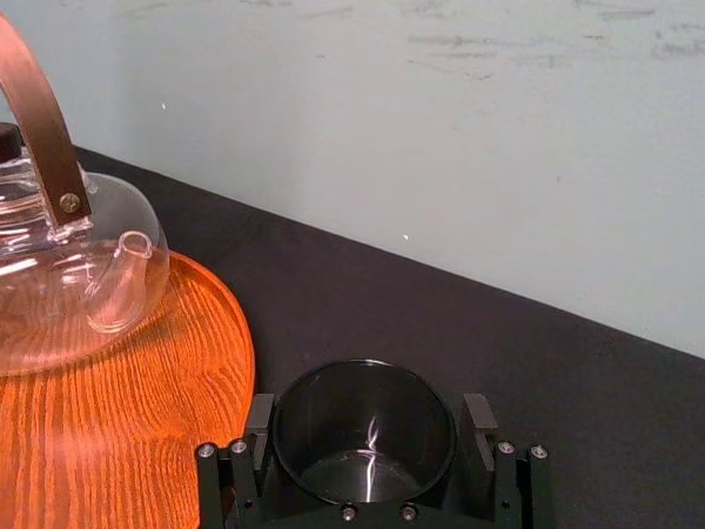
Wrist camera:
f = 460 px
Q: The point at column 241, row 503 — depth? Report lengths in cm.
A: 13.9 cm
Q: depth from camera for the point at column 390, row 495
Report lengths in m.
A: 0.185 m
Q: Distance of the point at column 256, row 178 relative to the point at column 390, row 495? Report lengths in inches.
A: 13.2 in
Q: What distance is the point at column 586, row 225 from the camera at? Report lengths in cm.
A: 29.2 cm
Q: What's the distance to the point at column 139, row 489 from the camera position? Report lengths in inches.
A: 7.7 in
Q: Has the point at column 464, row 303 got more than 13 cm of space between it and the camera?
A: Yes
